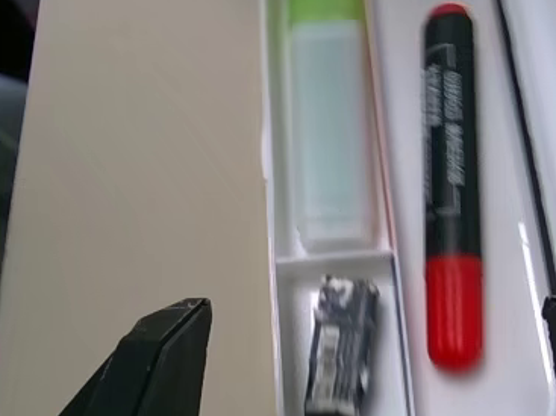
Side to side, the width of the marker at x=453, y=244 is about 0.016m.
